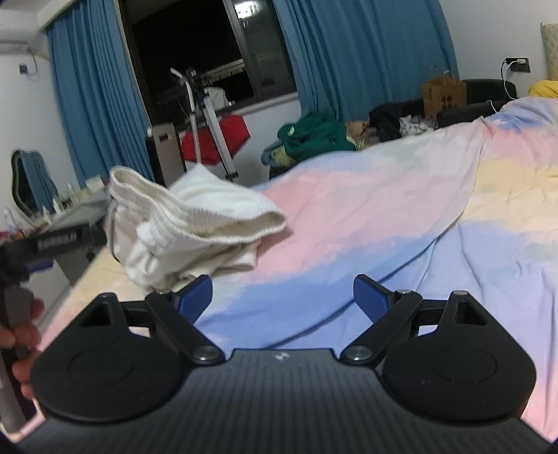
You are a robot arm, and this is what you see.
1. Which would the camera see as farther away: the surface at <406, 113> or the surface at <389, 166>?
the surface at <406, 113>
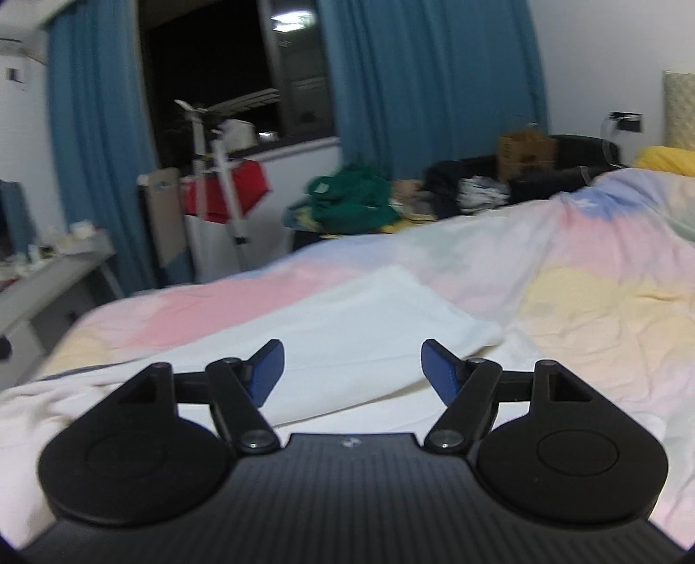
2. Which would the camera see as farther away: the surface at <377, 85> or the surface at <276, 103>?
the surface at <276, 103>
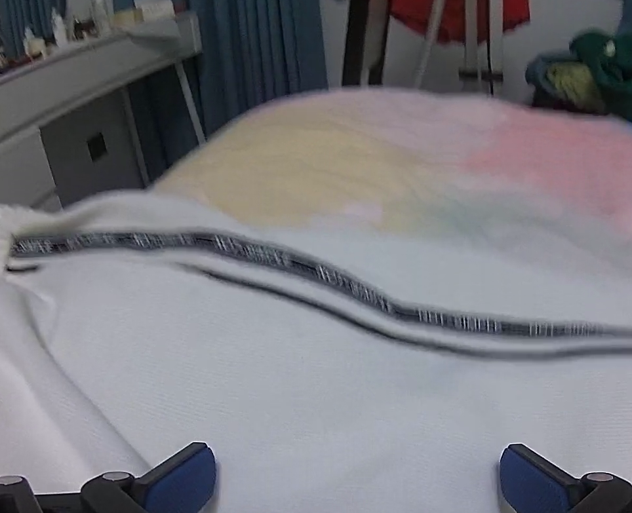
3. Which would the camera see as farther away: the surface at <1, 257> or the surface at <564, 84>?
the surface at <564, 84>
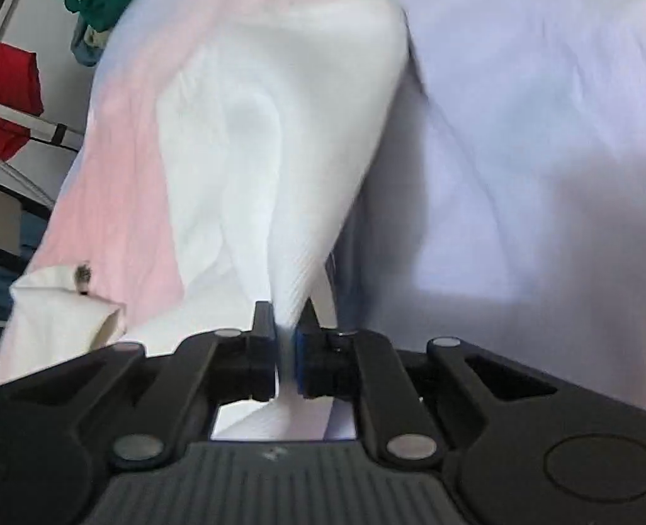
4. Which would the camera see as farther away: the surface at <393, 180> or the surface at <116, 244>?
the surface at <116, 244>
